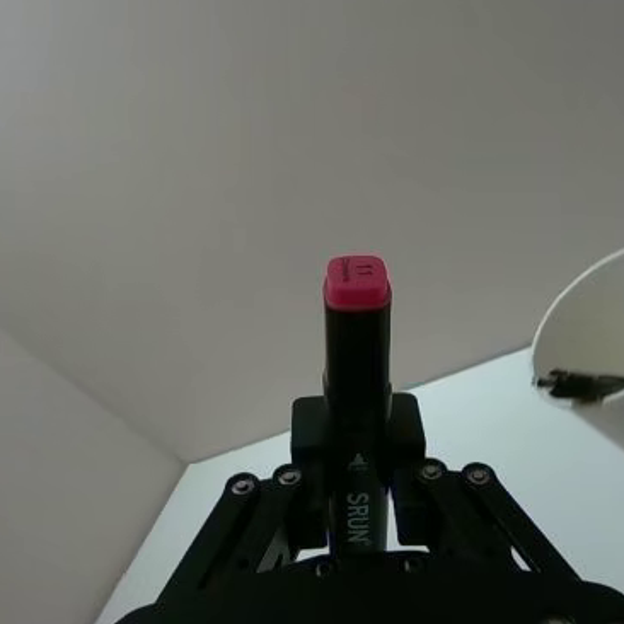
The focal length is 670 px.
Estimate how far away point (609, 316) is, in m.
0.319
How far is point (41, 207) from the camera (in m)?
0.624
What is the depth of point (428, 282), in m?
0.514
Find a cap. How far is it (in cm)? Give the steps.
Position in the image: (358, 285)
Opposite edges: (324, 283), (389, 283)
Size in pixels = 389 - 324 = 65 px
Real size ≈ 1.4 cm
Distance from the camera = focal length × real size / size in pixels = 670 × 1.4 / 65 = 14.4 cm
